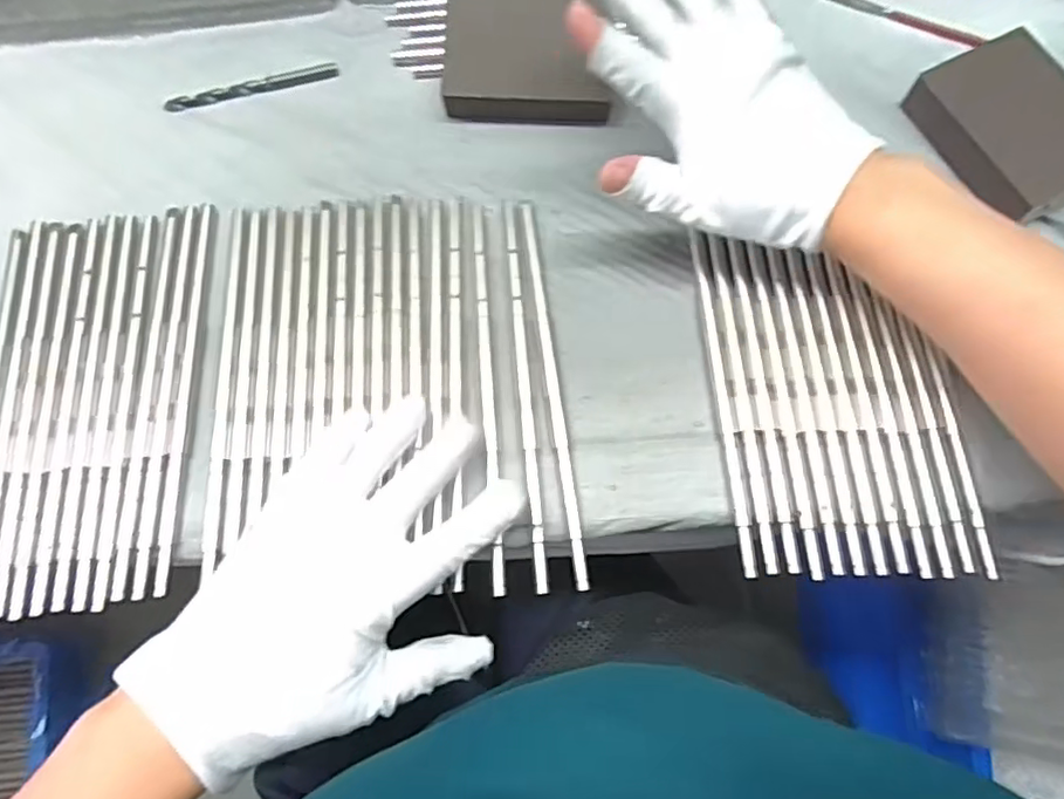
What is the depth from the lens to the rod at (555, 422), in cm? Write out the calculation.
Edges: (526, 205), (585, 590)
Physical size across the line of sight ≈ 20.0 cm
Size in the image = √((585 - 526)² + (590 - 205)²) = 389 px
Focal length ≈ 660 px
Depth = focal length × physical size / size in the image = 660 × 20.0 / 389 = 33.9 cm
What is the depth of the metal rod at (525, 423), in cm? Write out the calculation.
Edges: (508, 207), (542, 593)
Physical size across the line of sight ≈ 20.0 cm
Size in the image = √((542 - 508)² + (593 - 207)²) = 387 px
Depth = focal length × physical size / size in the image = 660 × 20.0 / 387 = 34.1 cm
